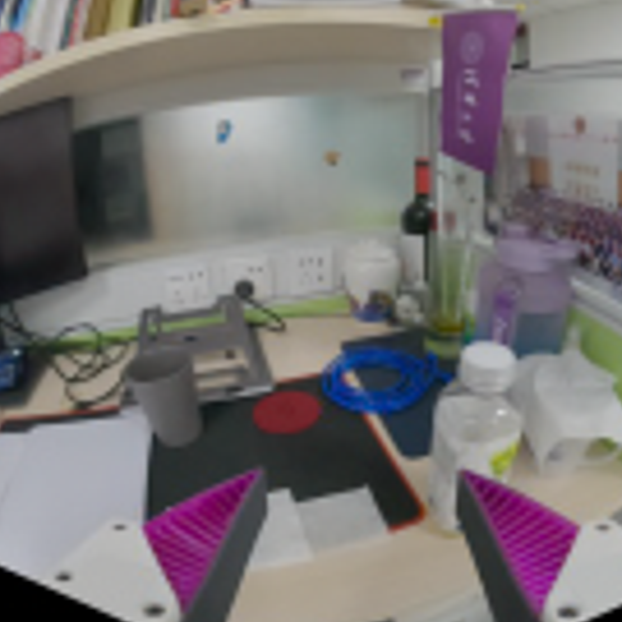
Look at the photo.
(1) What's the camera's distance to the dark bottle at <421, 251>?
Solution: Looks like 68.4 centimeters.
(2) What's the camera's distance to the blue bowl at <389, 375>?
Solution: Looks like 55.6 centimeters.
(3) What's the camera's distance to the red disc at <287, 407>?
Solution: Looks like 50.3 centimeters.
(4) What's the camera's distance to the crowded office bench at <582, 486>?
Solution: Looks like 31.8 centimeters.
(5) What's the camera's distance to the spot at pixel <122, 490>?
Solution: Looks like 37.6 centimeters.
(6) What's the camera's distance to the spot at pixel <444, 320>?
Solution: Looks like 60.0 centimeters.
